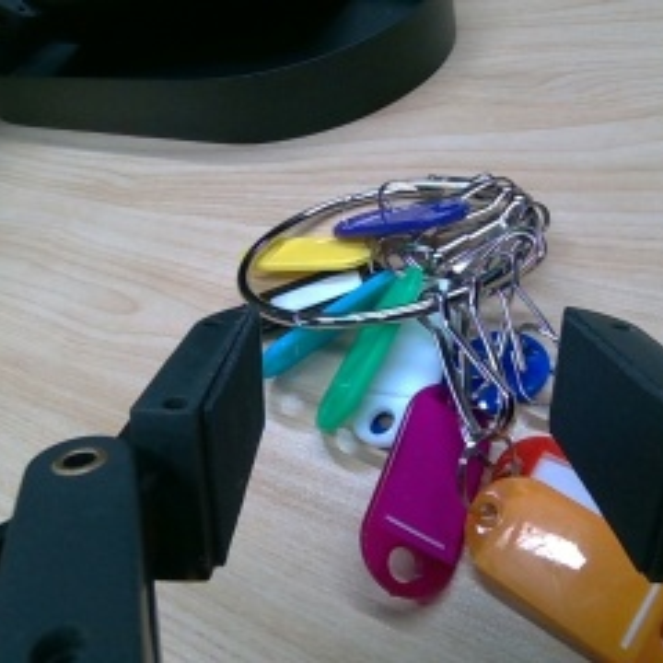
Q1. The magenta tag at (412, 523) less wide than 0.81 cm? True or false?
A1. False.

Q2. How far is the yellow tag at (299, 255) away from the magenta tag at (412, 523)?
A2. Approx. 9.8 cm.

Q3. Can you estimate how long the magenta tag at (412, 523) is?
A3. Approx. 4.0 cm.

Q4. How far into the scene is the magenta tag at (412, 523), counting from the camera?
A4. Approx. 12.1 cm.

